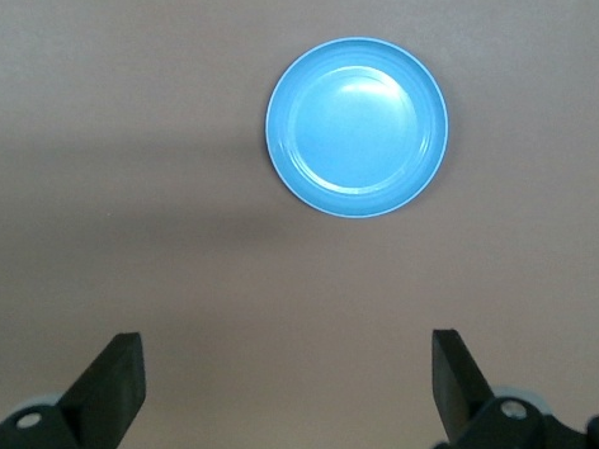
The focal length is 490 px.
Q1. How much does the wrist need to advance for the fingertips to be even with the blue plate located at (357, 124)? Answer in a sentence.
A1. Measured along the approach axis, the fingertips are short of the blue plate located at (357, 124) by 396mm.

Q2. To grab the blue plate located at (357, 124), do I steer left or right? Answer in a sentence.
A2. In this image, the blue plate located at (357, 124) sits on the gripper's right.

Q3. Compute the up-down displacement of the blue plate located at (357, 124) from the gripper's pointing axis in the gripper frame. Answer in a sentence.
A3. On the wrist cam picture, the blue plate located at (357, 124) is away from where the fingers aim, vertically, by 53mm up.

